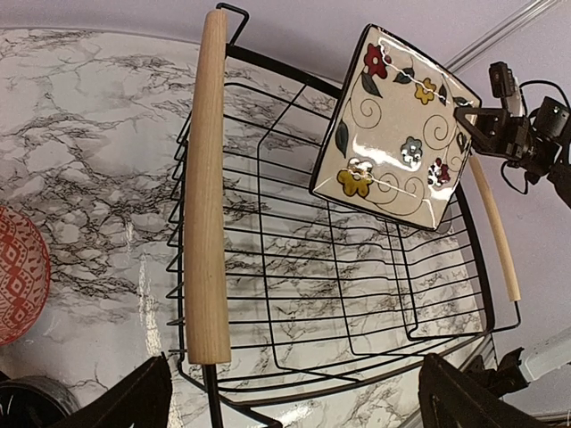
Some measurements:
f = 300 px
depth reading for the point at (299, 267): 0.399 m
depth reading for the point at (372, 399): 0.378 m
depth reading for the point at (542, 223): 0.561 m
depth reading for the point at (516, 27): 0.528 m
depth reading for the point at (376, 348): 0.421 m
depth reading for the point at (136, 33): 0.395 m
3D distance between the point at (452, 104) and the point at (542, 223): 0.478 m
estimated depth of the point at (452, 104): 0.351 m
